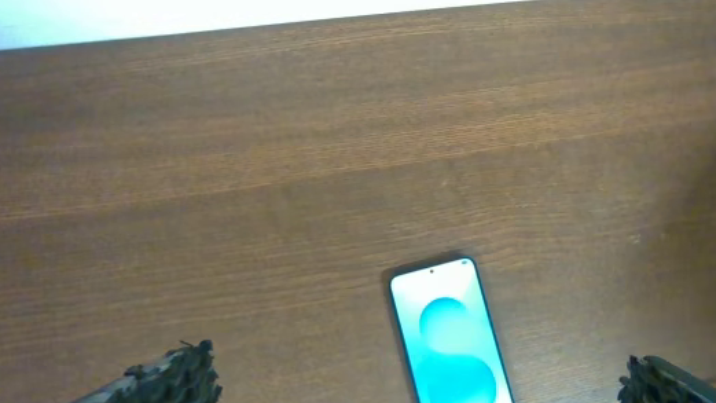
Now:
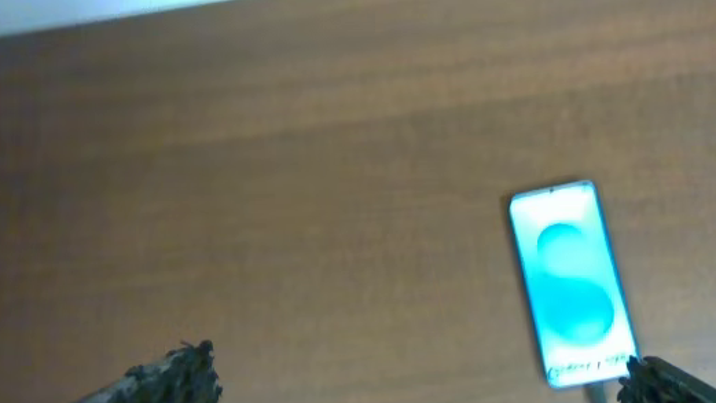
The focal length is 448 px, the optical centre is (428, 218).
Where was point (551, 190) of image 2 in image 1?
[432, 269]
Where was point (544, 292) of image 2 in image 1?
[428, 371]
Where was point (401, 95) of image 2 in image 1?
[271, 164]
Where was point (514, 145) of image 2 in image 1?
[394, 216]
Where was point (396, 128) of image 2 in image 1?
[266, 201]
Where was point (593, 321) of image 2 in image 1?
[477, 397]
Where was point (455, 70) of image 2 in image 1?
[330, 136]
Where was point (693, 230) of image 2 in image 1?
[566, 295]
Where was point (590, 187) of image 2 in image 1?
[469, 260]
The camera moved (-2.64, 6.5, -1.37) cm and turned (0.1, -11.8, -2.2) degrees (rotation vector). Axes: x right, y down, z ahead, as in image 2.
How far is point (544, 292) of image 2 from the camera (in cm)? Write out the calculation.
Same point in image 1: (428, 371)
Lens distortion: small
With the camera's turn undone = (428, 371) rotated by (-0.1, 11.8, 2.2) degrees = (516, 377)
Disparity in y = 377 - 292 = 85 px
Pixels from centre = 377 - 218 = 159 px
Depth = (focal length * move down - pixels from centre * move ahead) / disparity = (448 * 6.5 - 159 * (-1.37)) / 85 = (2912 - (-217.83)) / 85 = 3129.83 / 85 = 36.8 cm
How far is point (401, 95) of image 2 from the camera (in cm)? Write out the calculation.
Same point in image 1: (271, 164)
Lens distortion: small
With the camera's turn undone = (271, 164) rotated by (-0.1, 11.8, 2.2) degrees = (371, 163)
Disparity in y = 163 - 95 = 68 px
Pixels from centre = 163 - 218 = -55 px
Depth = (focal length * move down - pixels from centre * move ahead) / disparity = (448 * 6.5 - (-55) * (-1.37)) / 68 = (2912 - 75.35) / 68 = 2836.65 / 68 = 41.7 cm
